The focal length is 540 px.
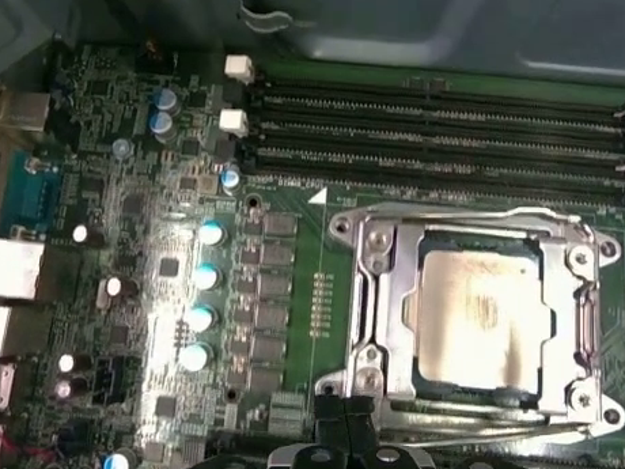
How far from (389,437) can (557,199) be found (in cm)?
10.1

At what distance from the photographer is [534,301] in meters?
0.18

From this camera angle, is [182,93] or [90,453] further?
[182,93]

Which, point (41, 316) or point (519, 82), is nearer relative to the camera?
point (41, 316)

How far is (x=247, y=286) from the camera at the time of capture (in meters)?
0.19

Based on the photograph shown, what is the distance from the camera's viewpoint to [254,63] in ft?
0.66

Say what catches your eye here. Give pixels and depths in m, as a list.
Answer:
- silver cpu cover [378,303]: 0.181 m
- thin metal lever [512,437]: 0.178 m

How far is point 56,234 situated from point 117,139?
1.58 inches

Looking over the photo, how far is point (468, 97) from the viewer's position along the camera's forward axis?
0.20m

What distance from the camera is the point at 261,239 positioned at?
18.9 cm

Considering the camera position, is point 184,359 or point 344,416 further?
point 184,359

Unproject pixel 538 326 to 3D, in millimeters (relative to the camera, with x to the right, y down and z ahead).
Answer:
(74, 30, 179)

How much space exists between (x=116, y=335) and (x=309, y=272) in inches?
2.71

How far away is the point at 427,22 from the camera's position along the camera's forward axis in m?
0.18

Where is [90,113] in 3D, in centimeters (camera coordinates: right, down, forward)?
(-8.2, -4.5, 19.7)

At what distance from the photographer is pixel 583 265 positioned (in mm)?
183

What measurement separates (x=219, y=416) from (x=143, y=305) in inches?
1.79

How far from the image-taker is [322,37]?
195 mm
